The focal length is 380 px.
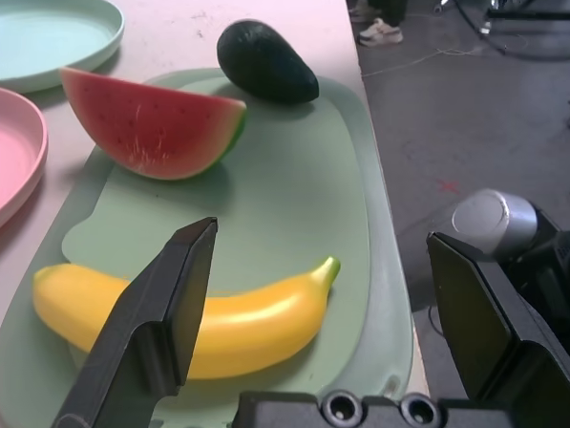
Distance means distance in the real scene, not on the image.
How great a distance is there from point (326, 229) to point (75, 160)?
196 mm

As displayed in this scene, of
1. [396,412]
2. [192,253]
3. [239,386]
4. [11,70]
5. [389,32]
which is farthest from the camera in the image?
[389,32]

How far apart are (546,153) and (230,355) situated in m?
1.732

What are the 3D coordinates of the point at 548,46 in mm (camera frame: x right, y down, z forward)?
(1453, -925, 2049)

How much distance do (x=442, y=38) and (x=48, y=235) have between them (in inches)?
94.15

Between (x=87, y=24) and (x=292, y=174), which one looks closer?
(x=292, y=174)

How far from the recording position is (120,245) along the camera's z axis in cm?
23.8

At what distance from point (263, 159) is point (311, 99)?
0.084 metres

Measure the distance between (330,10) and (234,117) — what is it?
345 millimetres

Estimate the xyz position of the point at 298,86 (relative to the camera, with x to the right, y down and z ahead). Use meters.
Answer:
(0.012, -0.109, 0.322)

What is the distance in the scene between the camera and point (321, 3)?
49.8cm

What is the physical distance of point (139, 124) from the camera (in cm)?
23.8

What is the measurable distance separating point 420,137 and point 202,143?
1.487 metres

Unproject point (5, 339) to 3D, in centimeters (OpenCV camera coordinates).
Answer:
(-14.7, 6.6, 19.8)

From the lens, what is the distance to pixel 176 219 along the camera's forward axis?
25.3cm

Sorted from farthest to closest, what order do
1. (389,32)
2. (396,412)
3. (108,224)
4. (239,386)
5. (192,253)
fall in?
(389,32)
(108,224)
(239,386)
(192,253)
(396,412)

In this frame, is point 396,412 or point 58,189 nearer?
point 396,412

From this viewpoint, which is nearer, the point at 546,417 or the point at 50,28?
the point at 546,417

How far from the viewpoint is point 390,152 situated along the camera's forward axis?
1502 millimetres

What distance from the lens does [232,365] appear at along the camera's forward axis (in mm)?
164

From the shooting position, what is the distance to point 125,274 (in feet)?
0.737

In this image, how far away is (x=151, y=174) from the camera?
0.257m

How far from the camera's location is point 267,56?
0.314m
